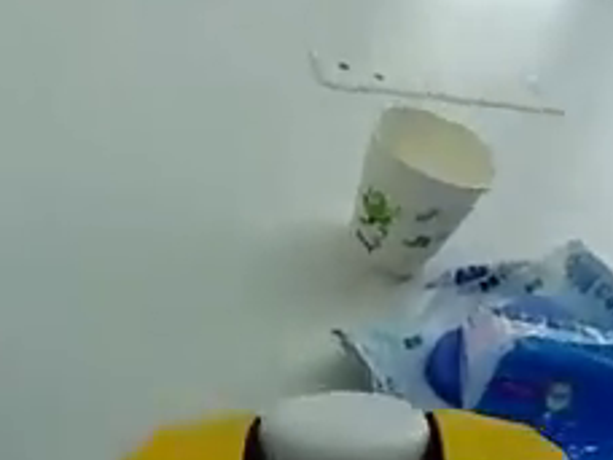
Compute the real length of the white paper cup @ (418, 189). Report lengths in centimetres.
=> 9.9 centimetres.
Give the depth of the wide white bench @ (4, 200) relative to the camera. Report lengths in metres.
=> 0.292 metres.
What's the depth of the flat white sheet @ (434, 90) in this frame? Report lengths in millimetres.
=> 545 millimetres.
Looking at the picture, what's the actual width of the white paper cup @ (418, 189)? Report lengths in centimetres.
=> 6.0 centimetres.
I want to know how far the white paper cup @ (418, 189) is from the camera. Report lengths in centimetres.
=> 28.7 centimetres.
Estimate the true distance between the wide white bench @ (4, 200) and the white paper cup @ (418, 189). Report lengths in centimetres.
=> 23.9 centimetres.
